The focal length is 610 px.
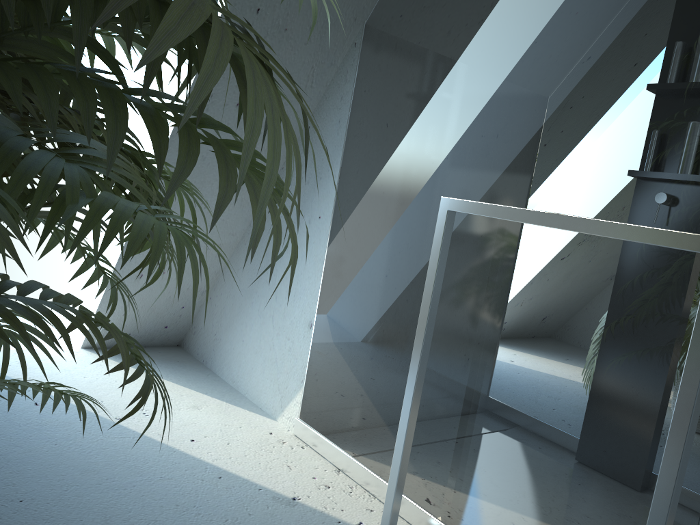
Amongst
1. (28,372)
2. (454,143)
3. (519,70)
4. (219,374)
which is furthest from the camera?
(219,374)

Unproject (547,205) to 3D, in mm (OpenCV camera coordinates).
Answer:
(438, -127, 1347)

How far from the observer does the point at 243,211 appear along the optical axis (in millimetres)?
2329

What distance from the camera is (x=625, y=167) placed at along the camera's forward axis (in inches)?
47.7

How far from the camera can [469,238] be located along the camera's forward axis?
151 centimetres

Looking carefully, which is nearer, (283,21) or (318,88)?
(283,21)

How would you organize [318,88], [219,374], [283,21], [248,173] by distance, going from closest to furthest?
[248,173], [283,21], [318,88], [219,374]

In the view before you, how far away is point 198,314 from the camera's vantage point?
2702mm

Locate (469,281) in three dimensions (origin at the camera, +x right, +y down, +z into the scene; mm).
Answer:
(298, 47, 1504)

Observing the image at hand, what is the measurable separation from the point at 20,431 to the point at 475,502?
129 centimetres

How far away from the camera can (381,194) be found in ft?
5.86

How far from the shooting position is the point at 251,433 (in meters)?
2.01

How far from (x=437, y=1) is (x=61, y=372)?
183 centimetres

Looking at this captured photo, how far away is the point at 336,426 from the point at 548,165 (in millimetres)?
1020

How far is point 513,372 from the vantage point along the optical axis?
4.56 ft

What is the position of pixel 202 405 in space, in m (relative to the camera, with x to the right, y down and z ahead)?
(-0.53, 0.51, 2.18)

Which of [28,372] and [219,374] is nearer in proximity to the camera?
[28,372]

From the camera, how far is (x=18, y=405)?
1.92 meters

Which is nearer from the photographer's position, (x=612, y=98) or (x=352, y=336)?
(x=612, y=98)

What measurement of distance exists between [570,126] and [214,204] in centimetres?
135

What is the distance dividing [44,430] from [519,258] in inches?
56.5

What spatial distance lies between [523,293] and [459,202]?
25cm

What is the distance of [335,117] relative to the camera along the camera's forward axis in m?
1.99
